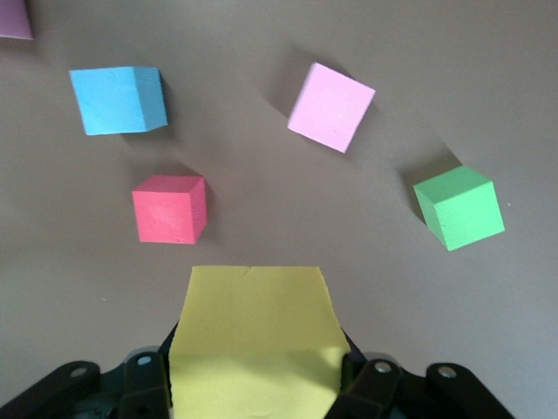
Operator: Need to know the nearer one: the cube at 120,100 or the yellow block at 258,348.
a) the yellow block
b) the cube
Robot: a) the yellow block
